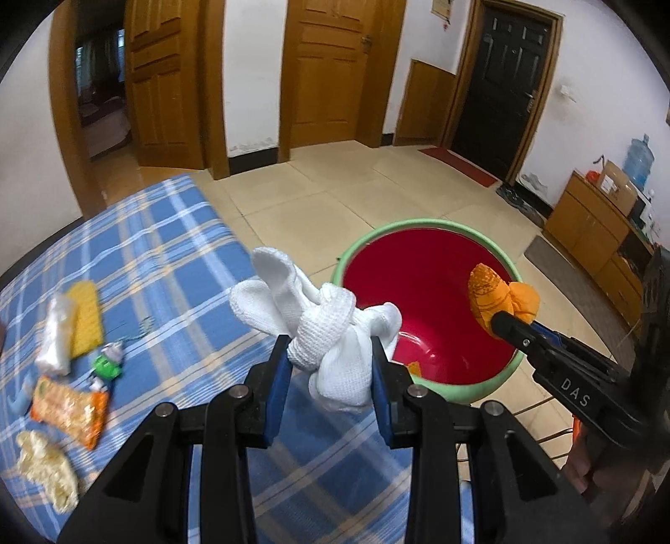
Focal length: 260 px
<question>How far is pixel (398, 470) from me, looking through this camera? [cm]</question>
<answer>13.1 centimeters from the camera.</answer>
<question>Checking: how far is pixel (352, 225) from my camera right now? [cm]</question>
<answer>Approximately 122.4 centimeters.</answer>
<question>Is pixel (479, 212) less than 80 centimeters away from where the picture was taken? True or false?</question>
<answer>False</answer>
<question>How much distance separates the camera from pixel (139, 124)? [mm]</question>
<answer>Somewhere near 1298 millimeters.</answer>
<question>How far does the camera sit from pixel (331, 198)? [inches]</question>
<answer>53.9 inches or so.</answer>
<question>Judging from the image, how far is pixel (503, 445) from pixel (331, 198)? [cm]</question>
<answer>roughly 140.7 centimeters</answer>
